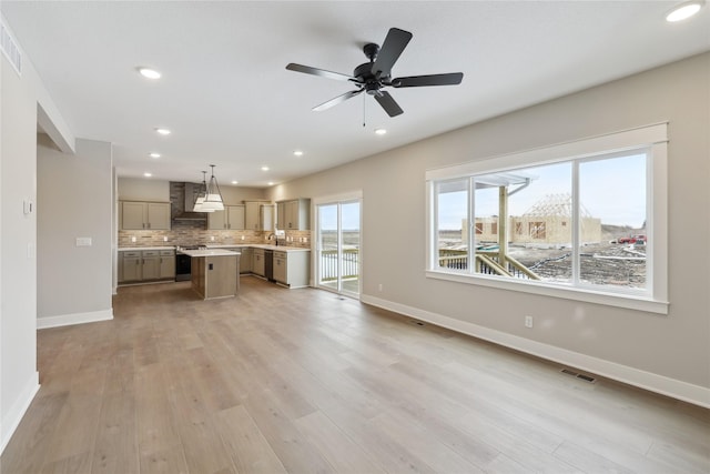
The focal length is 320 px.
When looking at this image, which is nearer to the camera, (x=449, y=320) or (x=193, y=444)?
(x=193, y=444)

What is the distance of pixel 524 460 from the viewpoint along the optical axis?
75.2 inches

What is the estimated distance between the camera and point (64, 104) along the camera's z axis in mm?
3475

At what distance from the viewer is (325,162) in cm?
646

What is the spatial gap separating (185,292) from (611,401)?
7.20m

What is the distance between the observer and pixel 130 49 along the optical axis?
242 cm

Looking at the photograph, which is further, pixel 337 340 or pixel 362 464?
pixel 337 340

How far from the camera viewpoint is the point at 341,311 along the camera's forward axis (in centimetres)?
531

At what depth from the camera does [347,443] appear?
206cm

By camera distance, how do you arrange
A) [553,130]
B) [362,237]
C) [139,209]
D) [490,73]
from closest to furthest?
1. [490,73]
2. [553,130]
3. [362,237]
4. [139,209]

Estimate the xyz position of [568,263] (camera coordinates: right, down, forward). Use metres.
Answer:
(2.25, 0.28, 3.38)

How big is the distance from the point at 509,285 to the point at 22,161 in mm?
4590

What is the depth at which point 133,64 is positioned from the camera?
8.70 feet

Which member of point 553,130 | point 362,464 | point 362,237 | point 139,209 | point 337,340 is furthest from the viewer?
point 139,209

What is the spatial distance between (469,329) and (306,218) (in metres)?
4.90

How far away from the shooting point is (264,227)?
9.67 meters

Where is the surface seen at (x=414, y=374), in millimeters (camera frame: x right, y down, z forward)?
(559, 1295, 3020)

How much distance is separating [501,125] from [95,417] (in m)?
4.71

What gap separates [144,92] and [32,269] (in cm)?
187

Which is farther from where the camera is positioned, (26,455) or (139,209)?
(139,209)

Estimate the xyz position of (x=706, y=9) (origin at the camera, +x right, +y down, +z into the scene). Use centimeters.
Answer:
(221, -143, 202)

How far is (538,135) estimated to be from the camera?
347 cm

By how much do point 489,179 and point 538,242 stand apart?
1.01 metres
